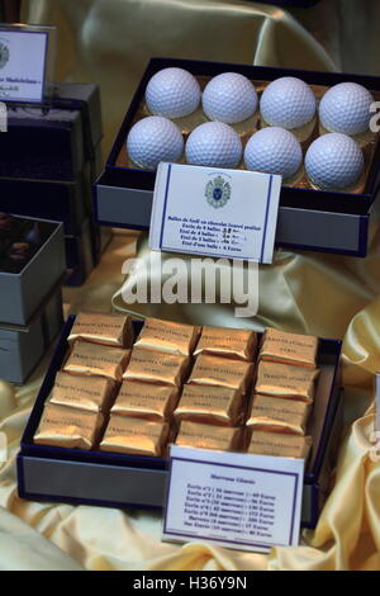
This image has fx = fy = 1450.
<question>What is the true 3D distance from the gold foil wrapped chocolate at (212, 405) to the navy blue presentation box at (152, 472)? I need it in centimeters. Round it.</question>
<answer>~7 centimeters</answer>
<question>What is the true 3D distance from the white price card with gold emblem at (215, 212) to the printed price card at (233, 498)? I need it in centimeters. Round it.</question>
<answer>~23 centimeters</answer>
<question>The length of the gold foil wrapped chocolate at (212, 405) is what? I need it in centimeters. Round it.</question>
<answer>I'd say 5 centimeters.</answer>
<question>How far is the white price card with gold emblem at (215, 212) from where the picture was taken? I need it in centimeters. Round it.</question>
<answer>Its depth is about 113 centimeters.</answer>
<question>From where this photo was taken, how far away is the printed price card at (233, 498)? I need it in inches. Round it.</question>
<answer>Close to 40 inches.</answer>
